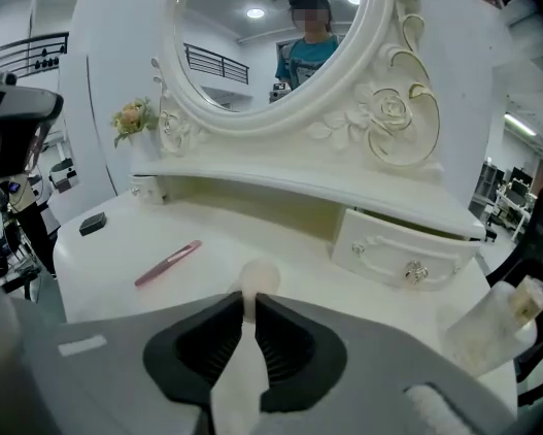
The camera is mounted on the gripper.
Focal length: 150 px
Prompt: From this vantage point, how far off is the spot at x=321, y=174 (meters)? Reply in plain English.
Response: The distance from the camera to the spot at x=321, y=174 is 0.215 m.

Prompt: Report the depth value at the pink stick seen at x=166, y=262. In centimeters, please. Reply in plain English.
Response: The range from the camera to the pink stick seen at x=166, y=262 is 17.4 cm.

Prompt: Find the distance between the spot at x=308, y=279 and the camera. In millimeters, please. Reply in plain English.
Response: The range from the camera to the spot at x=308, y=279 is 173 mm.

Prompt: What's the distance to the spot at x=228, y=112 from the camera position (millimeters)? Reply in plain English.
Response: The distance between the lens and the spot at x=228, y=112 is 281 mm.

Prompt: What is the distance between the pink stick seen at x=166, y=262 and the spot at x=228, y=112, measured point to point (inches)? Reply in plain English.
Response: The distance from the pink stick seen at x=166, y=262 to the spot at x=228, y=112 is 12.0 in.

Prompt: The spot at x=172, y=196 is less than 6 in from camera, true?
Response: no

